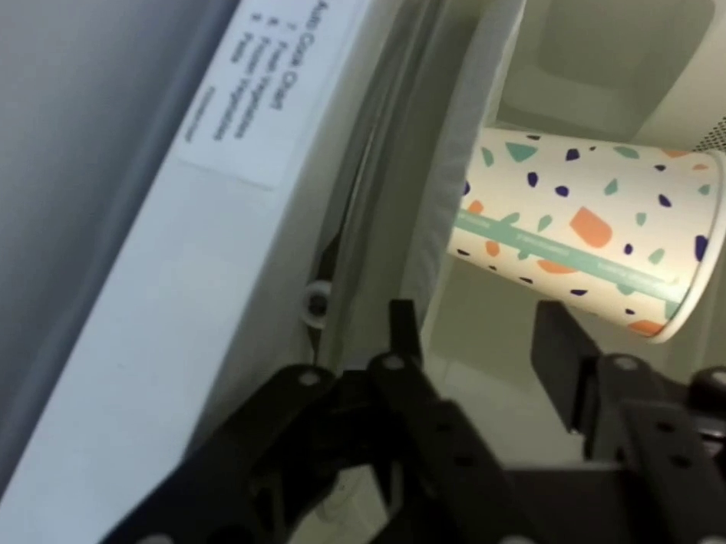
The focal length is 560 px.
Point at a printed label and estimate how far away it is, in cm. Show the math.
Position in the image: (277, 57)
Edge pixels: (217, 51), (322, 96)
Span in pixels = √((322 − 217)² + (96 − 51)²) = 114 px
Actual span ≈ 2.6 cm
Depth = focal length × actual span / span in pixels = 560 × 2.6 / 114 = 12.8 cm
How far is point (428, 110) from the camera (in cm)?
16.6
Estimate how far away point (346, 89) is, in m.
0.128
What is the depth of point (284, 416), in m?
0.105
